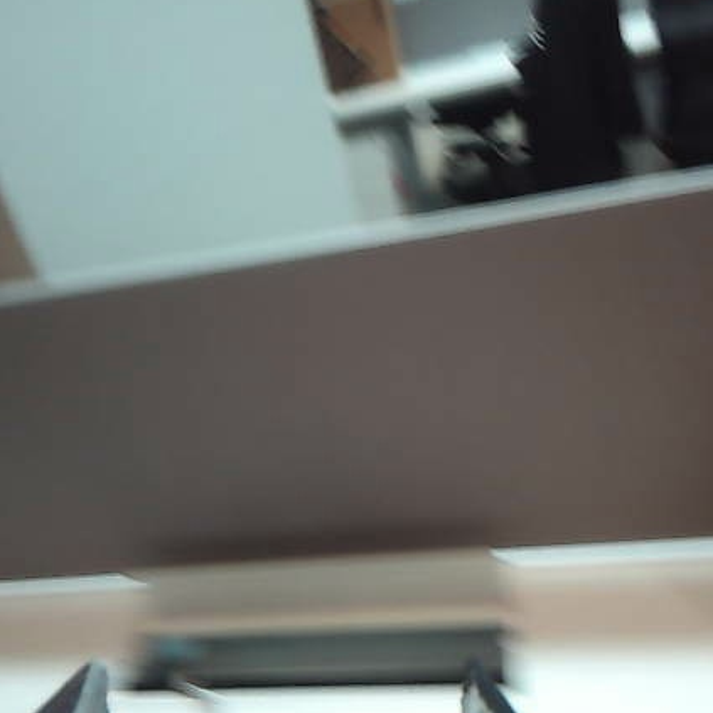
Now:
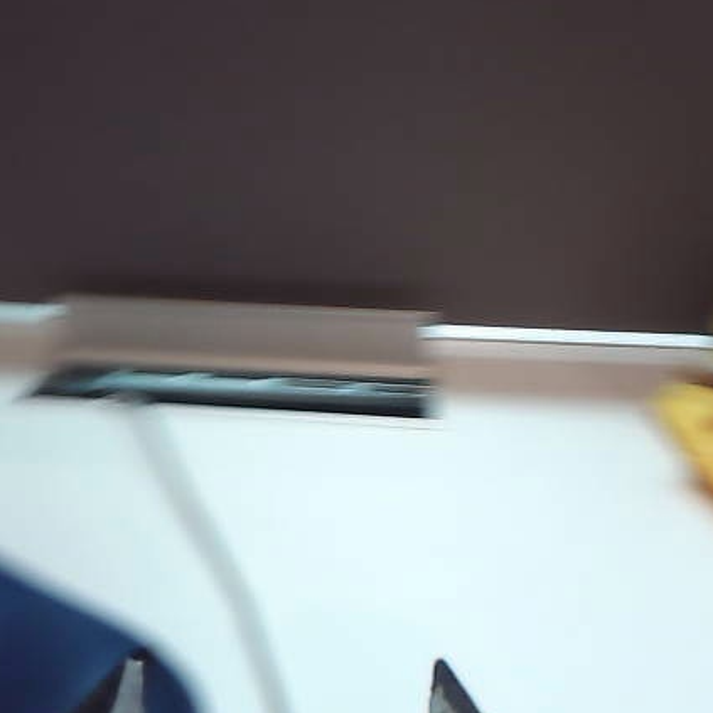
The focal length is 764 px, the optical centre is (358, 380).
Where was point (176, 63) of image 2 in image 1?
[204, 362]
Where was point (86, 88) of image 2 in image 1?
[130, 394]
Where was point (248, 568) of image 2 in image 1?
out of view
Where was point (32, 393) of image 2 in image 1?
[117, 685]
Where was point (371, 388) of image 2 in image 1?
[443, 644]
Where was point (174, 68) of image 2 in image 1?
[203, 367]
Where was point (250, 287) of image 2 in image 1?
[314, 539]
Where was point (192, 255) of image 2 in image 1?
[253, 518]
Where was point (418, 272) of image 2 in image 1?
[479, 508]
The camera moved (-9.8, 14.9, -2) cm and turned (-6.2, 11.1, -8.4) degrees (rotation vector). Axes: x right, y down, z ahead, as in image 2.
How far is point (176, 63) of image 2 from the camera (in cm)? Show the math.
Match in image 1: (204, 362)
Lens distortion: small
Corrected for the turn = (204, 362) rotated by (6.2, -11.1, 8.4) degrees = (51, 240)
Parallax in y = 240 − 63 = 177 px
Pixels from centre = 240 − 380 = -140 px
Depth = (focal length × move down − pixels from centre × move ahead) / parallax = (764 × 14.9 − (-140) × (-2)) / 177 = (11383.6 − 280) / 177 = 11103.6 / 177 = 62.7 cm
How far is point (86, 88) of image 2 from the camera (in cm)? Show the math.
Match in image 1: (130, 394)
Lens distortion: small
Corrected for the turn = (130, 394) rotated by (6.2, -11.1, 8.4) degrees = (-38, 261)
Parallax in y = 261 − 88 = 173 px
Pixels from centre = 261 − 380 = -119 px
Depth = (focal length × move down − pixels from centre × move ahead) / parallax = (764 × 14.9 − (-119) × (-2)) / 173 = (11383.6 − 238) / 173 = 11145.6 / 173 = 64.4 cm
